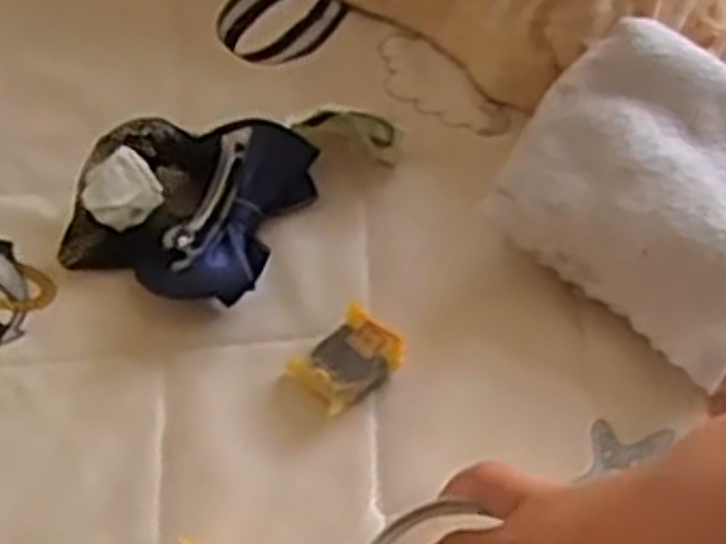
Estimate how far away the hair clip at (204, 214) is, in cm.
62.3
